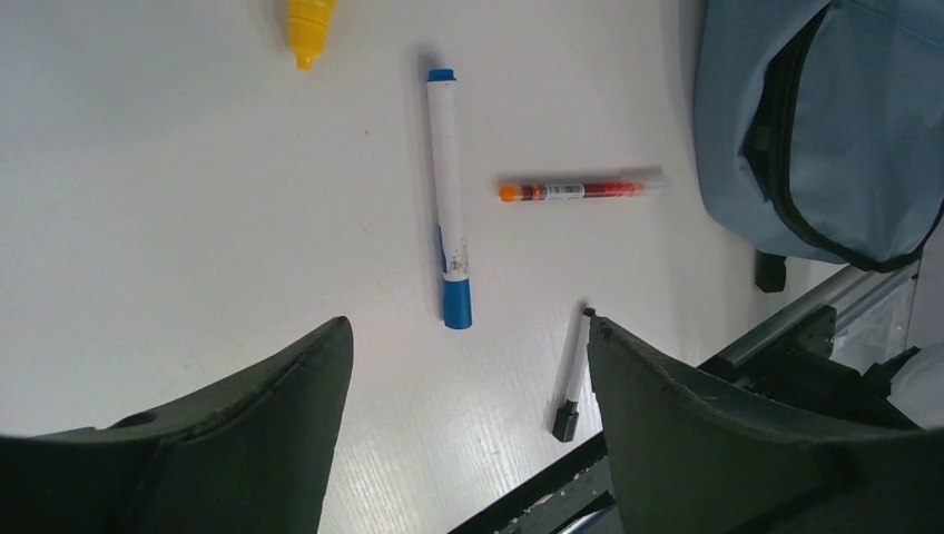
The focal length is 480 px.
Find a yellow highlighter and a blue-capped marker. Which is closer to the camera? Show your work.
Yellow highlighter: pixel (303, 21), depth ≈ 20.1 cm
Blue-capped marker: pixel (441, 83), depth ≈ 24.0 cm
Comparison: 20.1 < 24.0
Closer: yellow highlighter
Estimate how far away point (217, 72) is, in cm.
20.3
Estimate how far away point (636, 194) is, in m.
0.335
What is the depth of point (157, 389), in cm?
22.4
